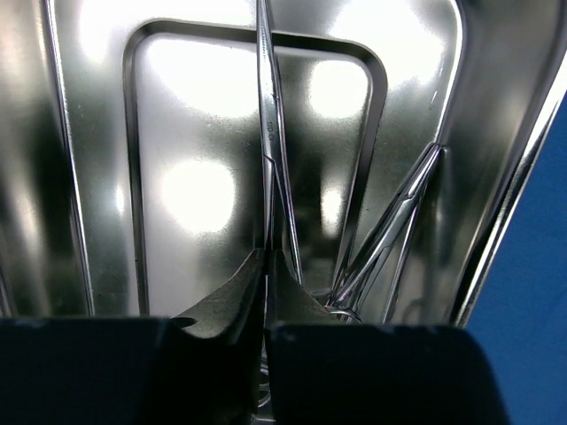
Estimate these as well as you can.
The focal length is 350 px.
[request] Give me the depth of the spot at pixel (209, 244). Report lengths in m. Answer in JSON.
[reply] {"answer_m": 0.152}
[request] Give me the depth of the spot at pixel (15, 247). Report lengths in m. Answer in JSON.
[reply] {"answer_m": 0.122}
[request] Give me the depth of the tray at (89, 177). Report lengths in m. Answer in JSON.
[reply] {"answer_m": 0.139}
